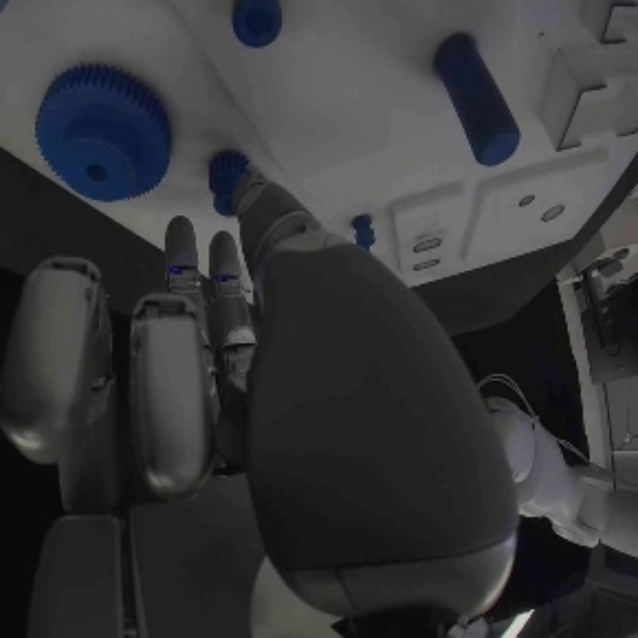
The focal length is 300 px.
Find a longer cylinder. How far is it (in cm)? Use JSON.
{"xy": [474, 95], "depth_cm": 7.3}
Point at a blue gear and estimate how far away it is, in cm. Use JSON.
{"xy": [95, 130], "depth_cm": 9.3}
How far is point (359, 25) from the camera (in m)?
0.077
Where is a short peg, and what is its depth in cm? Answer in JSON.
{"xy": [256, 5], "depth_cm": 6.0}
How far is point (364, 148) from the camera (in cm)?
12.6
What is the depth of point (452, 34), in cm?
7.7
